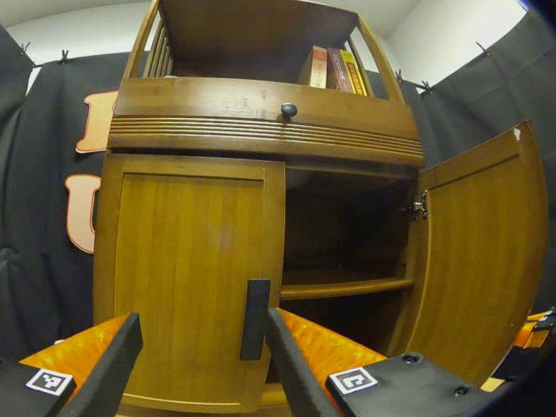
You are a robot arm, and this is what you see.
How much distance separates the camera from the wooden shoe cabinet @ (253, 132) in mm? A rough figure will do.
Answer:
I'd say 416 millimeters.
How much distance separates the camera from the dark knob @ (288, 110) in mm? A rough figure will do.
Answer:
I'd say 413 millimeters.
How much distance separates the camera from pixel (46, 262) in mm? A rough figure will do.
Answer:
I'd say 713 millimeters.
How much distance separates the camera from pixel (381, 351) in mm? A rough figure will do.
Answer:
I'd say 496 millimeters.
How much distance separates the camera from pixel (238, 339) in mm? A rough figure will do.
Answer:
I'd say 380 millimeters.
